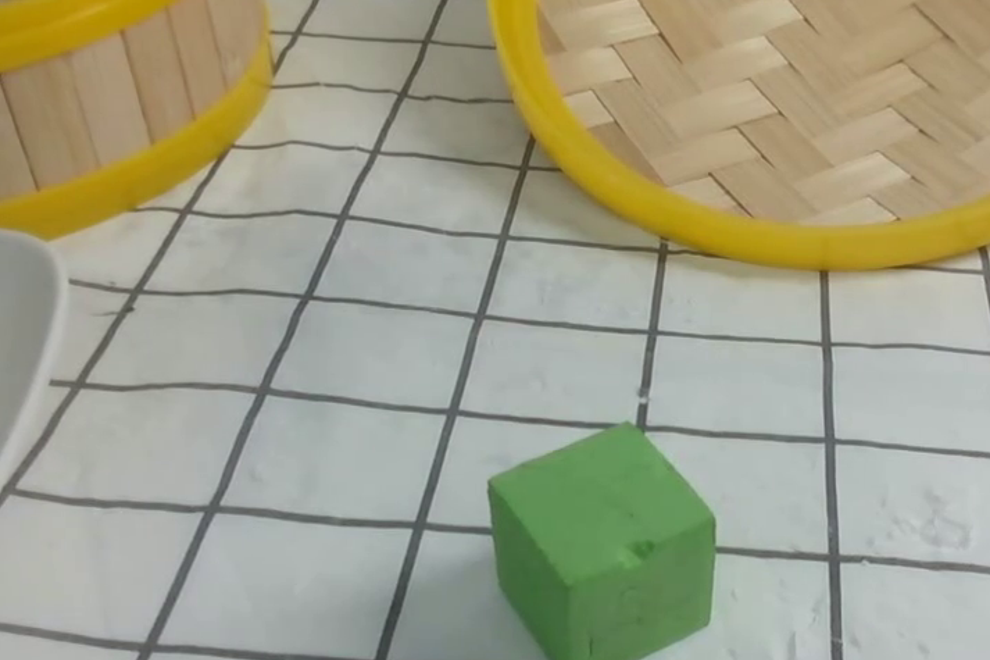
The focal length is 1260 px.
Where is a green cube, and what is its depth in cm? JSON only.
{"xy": [603, 525], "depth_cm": 24.4}
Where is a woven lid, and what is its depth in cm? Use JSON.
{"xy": [819, 91], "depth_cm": 41.2}
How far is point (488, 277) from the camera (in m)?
0.36
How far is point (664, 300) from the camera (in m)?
0.36
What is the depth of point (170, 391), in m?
0.32
